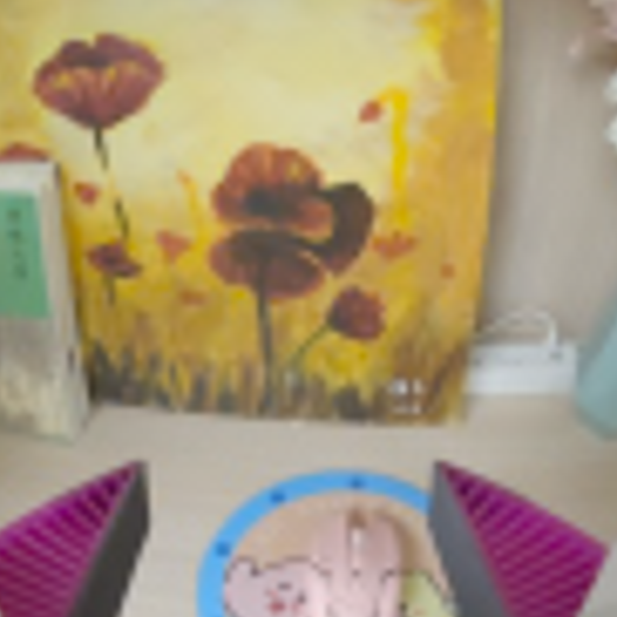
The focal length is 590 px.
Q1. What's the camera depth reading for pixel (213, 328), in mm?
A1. Approximately 484 millimetres.

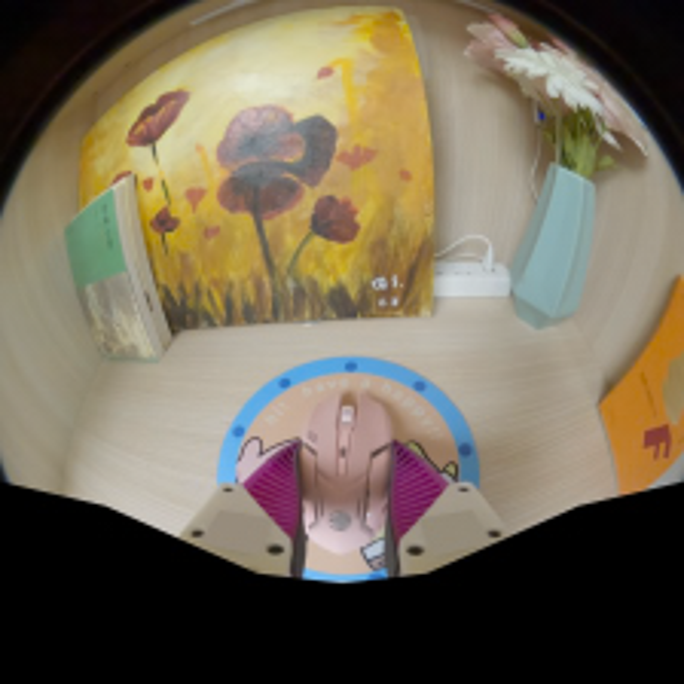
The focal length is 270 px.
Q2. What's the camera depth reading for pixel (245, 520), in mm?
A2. Approximately 75 millimetres.

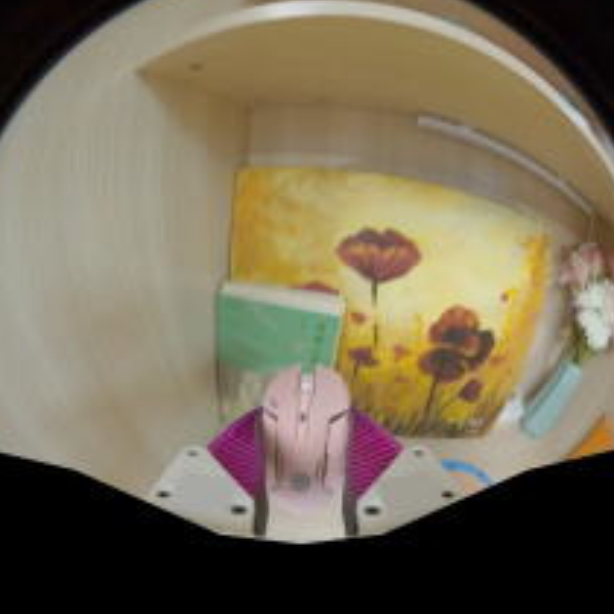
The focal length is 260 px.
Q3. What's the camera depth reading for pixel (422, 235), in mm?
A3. Approximately 296 millimetres.

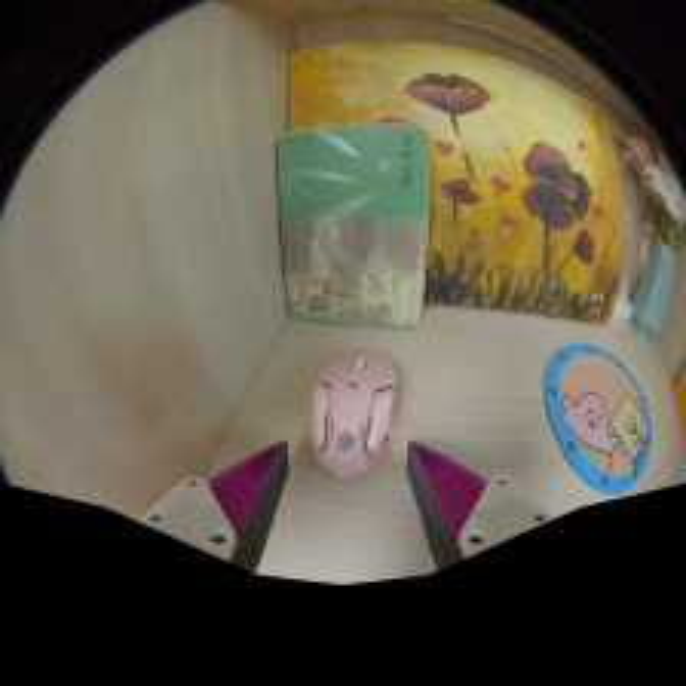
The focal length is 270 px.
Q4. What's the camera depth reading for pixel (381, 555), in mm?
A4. Approximately 135 millimetres.

